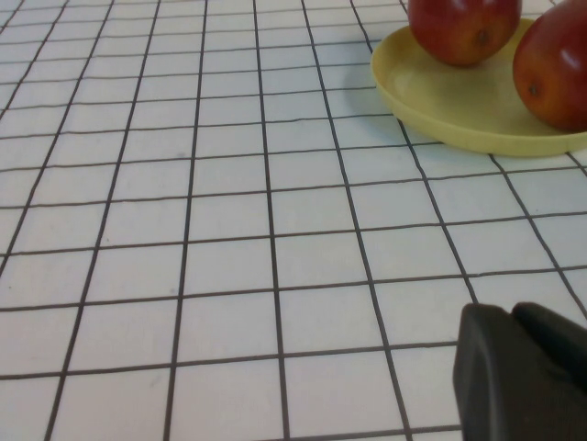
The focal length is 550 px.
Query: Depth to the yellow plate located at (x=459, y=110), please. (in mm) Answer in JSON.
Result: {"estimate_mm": 405}
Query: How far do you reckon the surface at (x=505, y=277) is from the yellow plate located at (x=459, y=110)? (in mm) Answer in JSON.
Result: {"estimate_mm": 160}
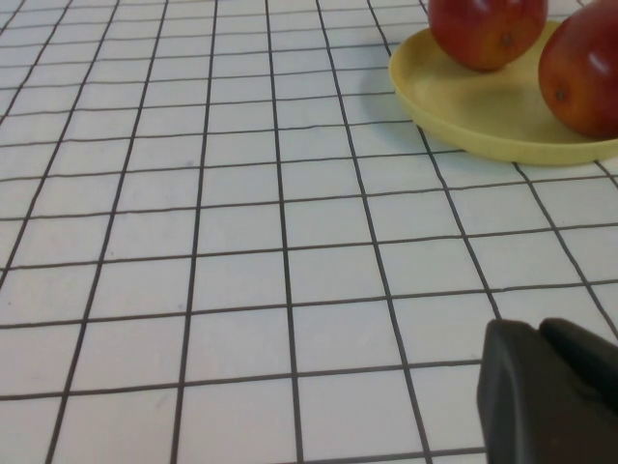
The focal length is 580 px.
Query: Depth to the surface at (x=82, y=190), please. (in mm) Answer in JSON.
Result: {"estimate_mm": 361}
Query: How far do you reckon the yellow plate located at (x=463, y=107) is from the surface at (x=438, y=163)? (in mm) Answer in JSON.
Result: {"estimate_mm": 69}
